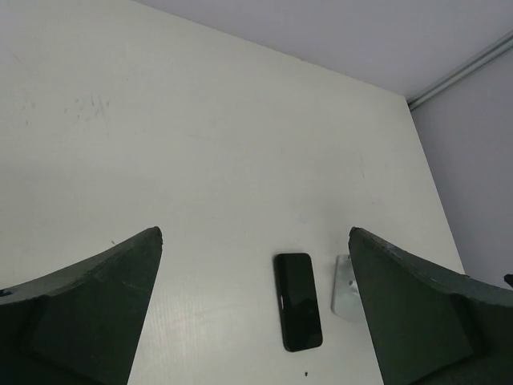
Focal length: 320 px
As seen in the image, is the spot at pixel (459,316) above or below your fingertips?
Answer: below
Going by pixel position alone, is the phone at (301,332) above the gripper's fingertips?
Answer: no
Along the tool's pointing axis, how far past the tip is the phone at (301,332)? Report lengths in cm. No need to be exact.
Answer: 6
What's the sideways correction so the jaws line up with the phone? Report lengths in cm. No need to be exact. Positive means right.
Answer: 7
